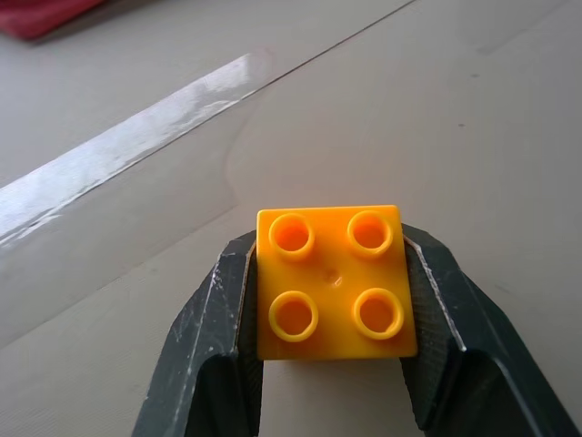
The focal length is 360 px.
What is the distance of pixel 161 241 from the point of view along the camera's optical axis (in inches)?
4.71

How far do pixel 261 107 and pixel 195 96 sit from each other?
30mm

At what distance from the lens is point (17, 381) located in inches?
4.04

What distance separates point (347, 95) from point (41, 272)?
0.424 feet

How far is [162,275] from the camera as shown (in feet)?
0.370

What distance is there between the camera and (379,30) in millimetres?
163

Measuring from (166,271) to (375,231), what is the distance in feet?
0.222

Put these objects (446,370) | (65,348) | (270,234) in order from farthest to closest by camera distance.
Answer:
(65,348)
(270,234)
(446,370)

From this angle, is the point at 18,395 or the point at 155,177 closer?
the point at 18,395

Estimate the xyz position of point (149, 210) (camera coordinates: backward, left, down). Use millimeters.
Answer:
(-126, 50, -3)

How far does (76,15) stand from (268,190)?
157 mm

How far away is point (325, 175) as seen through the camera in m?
0.128

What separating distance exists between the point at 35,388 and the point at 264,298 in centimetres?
7.8

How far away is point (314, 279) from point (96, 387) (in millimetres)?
72

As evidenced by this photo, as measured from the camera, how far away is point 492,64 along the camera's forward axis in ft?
0.490

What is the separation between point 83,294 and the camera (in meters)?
0.113

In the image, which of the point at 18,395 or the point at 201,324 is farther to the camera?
the point at 18,395

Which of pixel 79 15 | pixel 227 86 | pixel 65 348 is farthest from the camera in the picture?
pixel 79 15

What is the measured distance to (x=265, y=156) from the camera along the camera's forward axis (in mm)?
134

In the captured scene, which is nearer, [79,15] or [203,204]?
[203,204]

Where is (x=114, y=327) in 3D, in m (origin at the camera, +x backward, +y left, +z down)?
(-0.107, 0.053, 0.032)

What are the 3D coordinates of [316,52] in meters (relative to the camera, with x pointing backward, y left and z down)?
(-0.160, -0.011, -0.075)

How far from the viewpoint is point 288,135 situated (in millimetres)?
137
